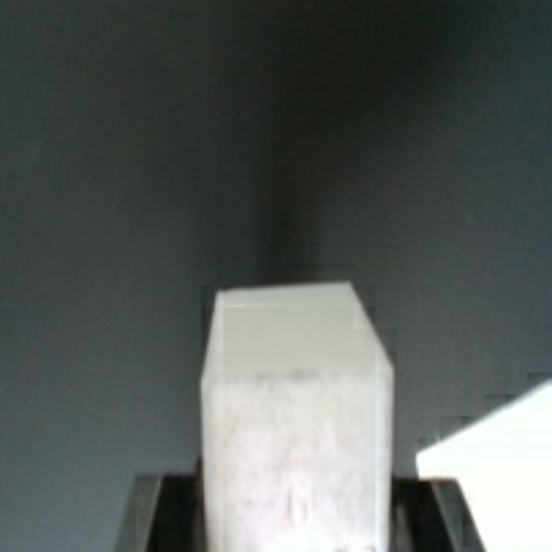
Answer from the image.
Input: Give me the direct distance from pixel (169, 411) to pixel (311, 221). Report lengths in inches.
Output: ~2.1 inches
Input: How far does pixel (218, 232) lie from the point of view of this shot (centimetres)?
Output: ~12.2 centimetres
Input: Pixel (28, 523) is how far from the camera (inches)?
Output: ~5.2 inches
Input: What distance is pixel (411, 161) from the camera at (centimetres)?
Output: ~12.2 centimetres
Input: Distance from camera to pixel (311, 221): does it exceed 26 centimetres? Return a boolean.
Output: False
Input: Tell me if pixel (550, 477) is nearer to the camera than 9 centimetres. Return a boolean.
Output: False
